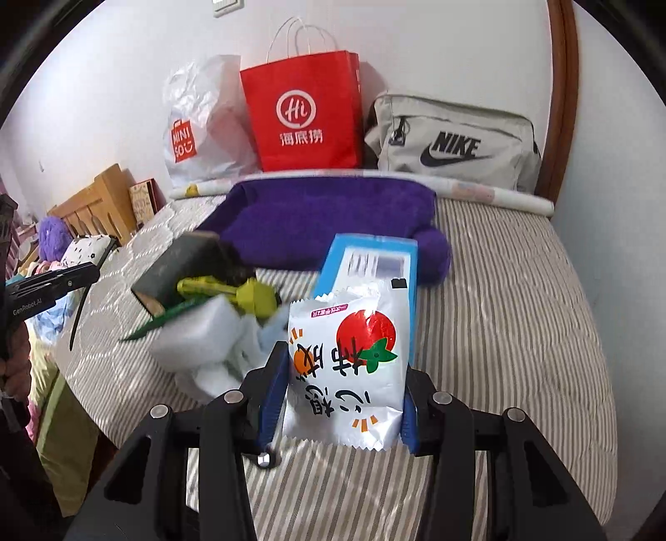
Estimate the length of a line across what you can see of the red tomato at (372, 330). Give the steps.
Actual size ~ 2.1 cm
Edges: (336, 333), (394, 329)
Size in pixels = sqrt((394 - 336)**2 + (333 - 329)**2) = 58 px
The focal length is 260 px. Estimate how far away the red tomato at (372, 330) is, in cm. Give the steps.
Depth = focal length * actual size / size in pixels = 260 * 2.1 / 58 = 9.4 cm
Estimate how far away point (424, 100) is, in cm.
37.4
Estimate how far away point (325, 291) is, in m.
0.216
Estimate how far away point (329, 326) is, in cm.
9.7
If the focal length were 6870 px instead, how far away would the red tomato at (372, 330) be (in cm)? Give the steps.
Depth = focal length * actual size / size in pixels = 6870 * 2.1 / 58 = 248.7 cm
